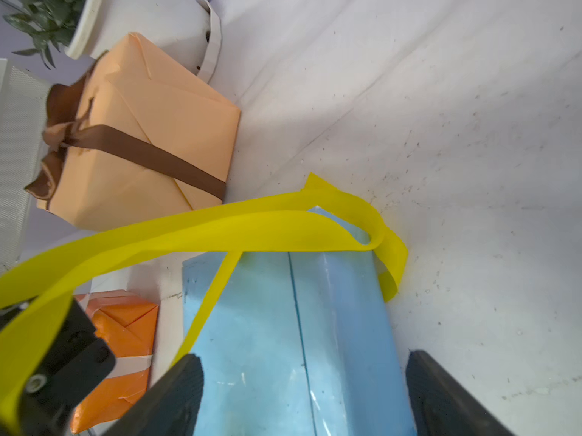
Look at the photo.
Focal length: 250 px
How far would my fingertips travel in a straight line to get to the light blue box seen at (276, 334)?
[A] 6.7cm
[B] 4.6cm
[B] 4.6cm
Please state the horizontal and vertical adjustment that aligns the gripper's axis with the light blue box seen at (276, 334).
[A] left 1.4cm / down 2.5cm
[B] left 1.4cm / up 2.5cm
[A] left 1.4cm / down 2.5cm
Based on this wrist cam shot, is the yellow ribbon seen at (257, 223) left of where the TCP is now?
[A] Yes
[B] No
[A] Yes
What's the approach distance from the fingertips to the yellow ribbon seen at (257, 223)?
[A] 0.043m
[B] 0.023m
[A] 0.043m
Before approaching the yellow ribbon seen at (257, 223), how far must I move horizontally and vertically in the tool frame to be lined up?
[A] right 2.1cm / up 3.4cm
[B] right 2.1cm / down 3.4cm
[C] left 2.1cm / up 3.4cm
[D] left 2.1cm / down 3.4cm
[C] left 2.1cm / up 3.4cm
